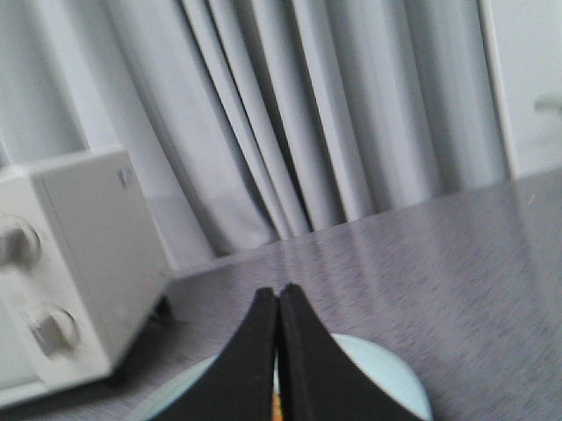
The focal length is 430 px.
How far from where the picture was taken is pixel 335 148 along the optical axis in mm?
661

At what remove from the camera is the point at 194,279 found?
0.624 metres

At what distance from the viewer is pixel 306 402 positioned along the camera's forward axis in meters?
0.064

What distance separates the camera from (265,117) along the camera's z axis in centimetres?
65.8

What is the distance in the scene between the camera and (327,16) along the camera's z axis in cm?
65.3

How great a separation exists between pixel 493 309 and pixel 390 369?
0.124m

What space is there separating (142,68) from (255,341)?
0.680 metres

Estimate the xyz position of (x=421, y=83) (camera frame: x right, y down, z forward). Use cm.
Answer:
(21.5, -18.5, 68.0)

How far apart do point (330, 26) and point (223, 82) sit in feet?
0.608

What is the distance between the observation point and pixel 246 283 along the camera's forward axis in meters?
0.546

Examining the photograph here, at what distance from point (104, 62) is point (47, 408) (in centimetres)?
46.9

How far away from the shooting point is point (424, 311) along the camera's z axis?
0.361m

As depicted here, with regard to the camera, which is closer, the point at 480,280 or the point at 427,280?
the point at 480,280

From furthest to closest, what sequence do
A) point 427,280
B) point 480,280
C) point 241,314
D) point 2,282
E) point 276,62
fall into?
1. point 276,62
2. point 241,314
3. point 427,280
4. point 480,280
5. point 2,282

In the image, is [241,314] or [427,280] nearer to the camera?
[427,280]

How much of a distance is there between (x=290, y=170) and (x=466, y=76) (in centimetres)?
30.3

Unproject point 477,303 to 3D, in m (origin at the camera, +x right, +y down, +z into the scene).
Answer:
(0.156, 0.083, 0.351)

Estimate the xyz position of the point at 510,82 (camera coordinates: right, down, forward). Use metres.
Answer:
(0.347, -0.182, 0.665)

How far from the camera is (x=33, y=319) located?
0.355 meters

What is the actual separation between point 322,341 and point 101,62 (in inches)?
26.18

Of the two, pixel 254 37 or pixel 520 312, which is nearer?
pixel 520 312

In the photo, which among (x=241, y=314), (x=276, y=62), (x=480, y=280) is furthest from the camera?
(x=276, y=62)

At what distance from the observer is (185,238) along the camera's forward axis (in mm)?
686
